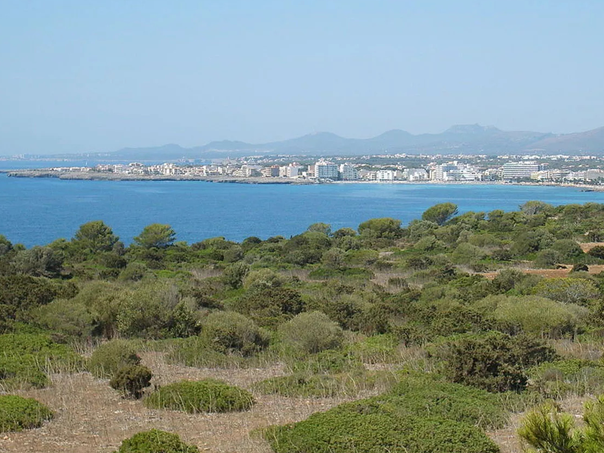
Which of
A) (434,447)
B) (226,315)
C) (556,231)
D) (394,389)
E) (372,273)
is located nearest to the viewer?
(434,447)

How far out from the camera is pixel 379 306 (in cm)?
1579

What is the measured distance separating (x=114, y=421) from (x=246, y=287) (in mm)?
12506

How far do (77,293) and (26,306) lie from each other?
5.65 ft

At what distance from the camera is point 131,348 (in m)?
12.1

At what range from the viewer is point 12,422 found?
8320 mm

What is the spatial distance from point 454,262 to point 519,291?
421 inches

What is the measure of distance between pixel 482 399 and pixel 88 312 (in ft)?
28.8

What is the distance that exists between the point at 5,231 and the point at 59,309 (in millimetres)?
46048

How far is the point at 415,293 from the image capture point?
64.5ft

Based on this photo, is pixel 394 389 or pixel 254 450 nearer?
pixel 254 450

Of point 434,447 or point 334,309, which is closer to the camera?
point 434,447

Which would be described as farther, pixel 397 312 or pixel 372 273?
pixel 372 273

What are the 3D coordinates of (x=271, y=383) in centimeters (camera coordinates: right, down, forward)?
(-42, 216, 1019)

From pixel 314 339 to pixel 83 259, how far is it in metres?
19.9

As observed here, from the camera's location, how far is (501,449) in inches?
296

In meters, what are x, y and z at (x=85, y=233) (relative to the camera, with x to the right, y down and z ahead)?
(-10.78, 0.36, 36.99)

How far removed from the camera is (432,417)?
805 cm

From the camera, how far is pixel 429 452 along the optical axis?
7118 millimetres

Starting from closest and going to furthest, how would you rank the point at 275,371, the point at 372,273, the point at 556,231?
the point at 275,371 < the point at 372,273 < the point at 556,231

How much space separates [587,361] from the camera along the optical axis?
1085 cm

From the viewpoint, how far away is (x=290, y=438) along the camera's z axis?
24.5 feet

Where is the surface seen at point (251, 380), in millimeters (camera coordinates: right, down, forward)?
(-726, 2237, 10775)
